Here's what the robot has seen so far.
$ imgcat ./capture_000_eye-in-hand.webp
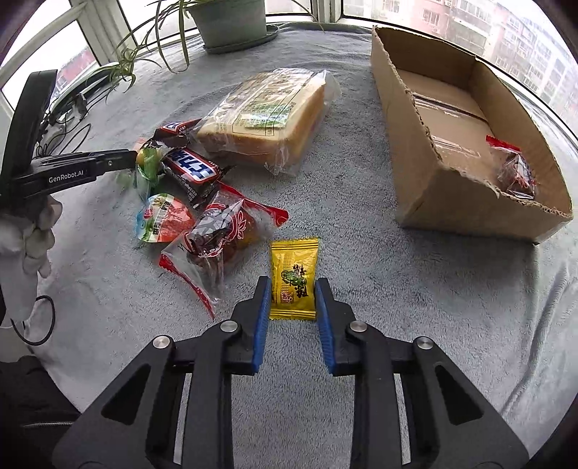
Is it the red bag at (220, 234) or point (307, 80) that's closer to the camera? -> The red bag at (220, 234).
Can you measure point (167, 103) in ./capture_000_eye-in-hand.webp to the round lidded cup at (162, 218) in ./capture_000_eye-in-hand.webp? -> 211 millimetres.
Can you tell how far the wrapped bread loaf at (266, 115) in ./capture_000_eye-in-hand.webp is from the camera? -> 145 millimetres.
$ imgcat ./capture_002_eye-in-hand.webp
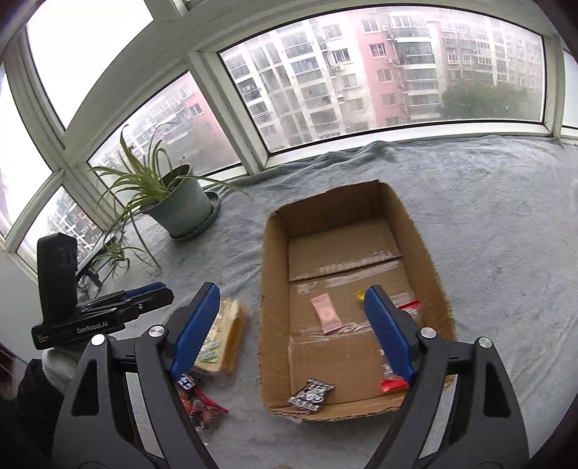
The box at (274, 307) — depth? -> 237 millimetres.
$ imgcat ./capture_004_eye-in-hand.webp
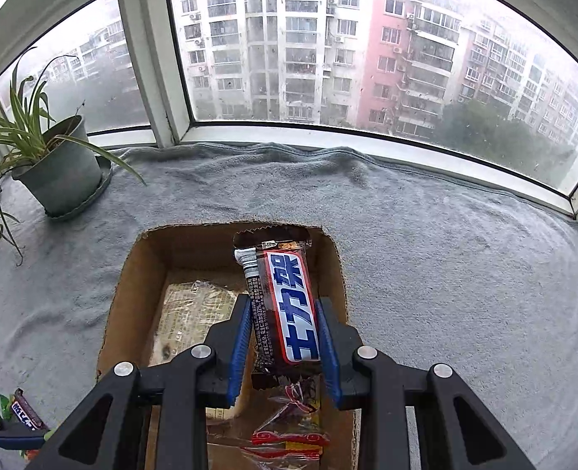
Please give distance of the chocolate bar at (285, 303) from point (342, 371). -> 43 millimetres.
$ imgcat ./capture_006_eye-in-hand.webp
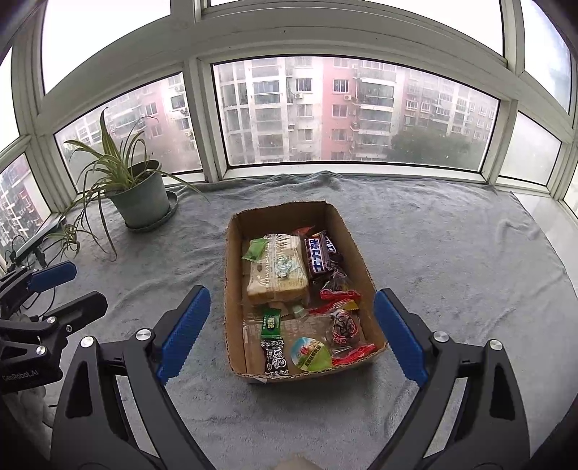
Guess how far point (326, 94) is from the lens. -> 449 millimetres.
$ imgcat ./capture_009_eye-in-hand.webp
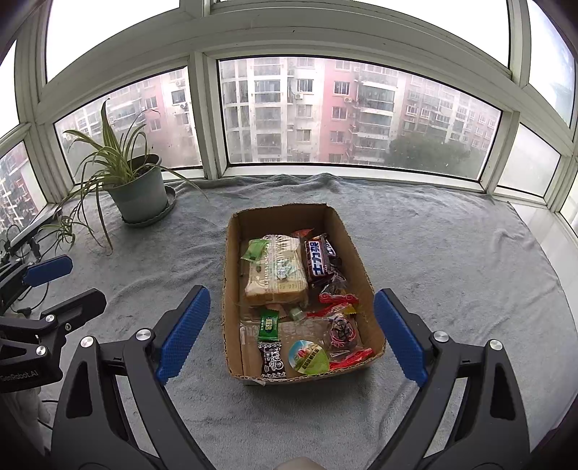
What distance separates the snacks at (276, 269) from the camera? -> 291 millimetres.
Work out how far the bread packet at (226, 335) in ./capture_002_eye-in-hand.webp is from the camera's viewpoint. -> 241 millimetres.
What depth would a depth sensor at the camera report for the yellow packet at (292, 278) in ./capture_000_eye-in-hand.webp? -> 120 millimetres.
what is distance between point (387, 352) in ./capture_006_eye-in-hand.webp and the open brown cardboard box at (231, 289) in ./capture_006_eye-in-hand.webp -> 218 millimetres.
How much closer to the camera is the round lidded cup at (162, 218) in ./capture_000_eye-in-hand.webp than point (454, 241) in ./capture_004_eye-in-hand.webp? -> 137 millimetres.
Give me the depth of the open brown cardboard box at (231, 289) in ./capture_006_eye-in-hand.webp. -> 271 millimetres.
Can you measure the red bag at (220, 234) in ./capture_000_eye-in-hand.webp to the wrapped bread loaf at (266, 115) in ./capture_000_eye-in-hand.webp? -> 92 millimetres.
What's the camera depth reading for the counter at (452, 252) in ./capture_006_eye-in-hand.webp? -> 346 millimetres.
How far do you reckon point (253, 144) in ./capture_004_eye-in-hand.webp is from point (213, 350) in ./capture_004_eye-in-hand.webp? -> 343 millimetres.
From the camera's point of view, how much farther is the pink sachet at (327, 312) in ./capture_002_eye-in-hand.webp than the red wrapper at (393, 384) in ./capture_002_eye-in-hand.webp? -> 95 millimetres.
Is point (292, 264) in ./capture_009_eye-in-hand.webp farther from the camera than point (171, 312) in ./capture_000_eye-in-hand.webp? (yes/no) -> Yes.
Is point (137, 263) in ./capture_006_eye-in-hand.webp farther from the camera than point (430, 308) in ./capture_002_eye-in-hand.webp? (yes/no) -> Yes.
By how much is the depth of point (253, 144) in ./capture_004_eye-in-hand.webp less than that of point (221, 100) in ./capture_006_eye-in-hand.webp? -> 80 millimetres.
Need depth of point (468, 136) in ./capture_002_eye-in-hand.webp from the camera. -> 349 millimetres.
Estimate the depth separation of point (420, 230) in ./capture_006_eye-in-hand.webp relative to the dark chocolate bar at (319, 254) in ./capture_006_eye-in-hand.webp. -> 106 millimetres.
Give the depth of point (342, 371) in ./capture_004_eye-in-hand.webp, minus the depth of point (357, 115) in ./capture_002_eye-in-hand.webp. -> -354 millimetres.
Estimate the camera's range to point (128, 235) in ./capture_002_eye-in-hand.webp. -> 622 millimetres.
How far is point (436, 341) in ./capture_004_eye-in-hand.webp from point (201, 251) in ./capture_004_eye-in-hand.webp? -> 239 millimetres.
